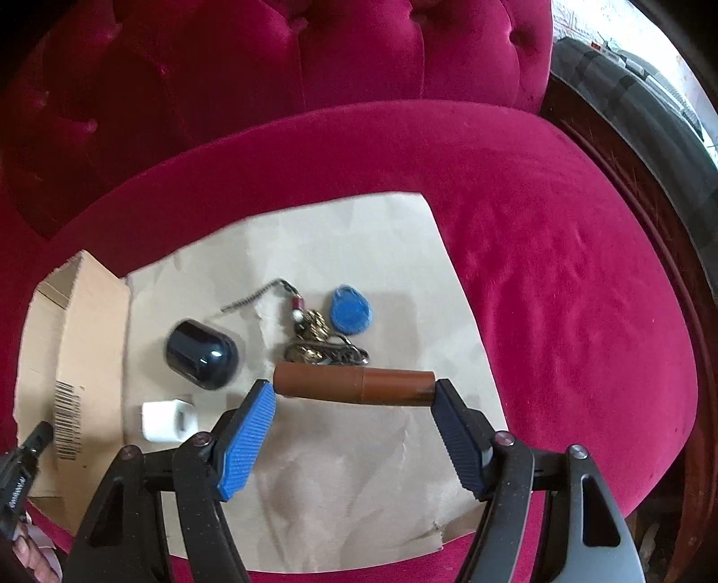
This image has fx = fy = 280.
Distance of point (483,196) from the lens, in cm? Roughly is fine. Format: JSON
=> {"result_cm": 22}
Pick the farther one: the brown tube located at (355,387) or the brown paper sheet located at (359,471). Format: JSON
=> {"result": "brown paper sheet"}
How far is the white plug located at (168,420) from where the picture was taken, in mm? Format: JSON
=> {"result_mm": 130}
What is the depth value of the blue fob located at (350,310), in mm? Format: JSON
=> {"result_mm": 174}
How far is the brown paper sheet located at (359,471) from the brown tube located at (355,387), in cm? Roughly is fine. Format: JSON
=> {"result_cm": 6}
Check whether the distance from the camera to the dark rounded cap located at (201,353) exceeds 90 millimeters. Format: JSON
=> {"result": true}
